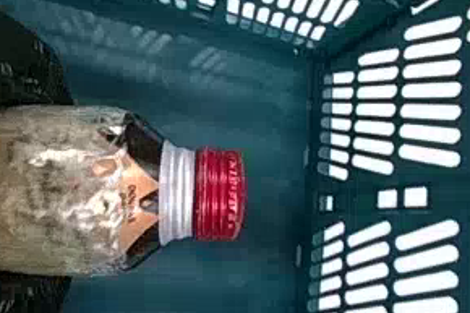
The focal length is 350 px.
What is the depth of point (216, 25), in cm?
29.8
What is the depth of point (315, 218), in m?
0.30
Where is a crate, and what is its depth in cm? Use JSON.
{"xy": [334, 83], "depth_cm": 30.9}
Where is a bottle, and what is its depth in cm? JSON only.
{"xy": [55, 192], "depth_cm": 13.2}
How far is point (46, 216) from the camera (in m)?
0.13
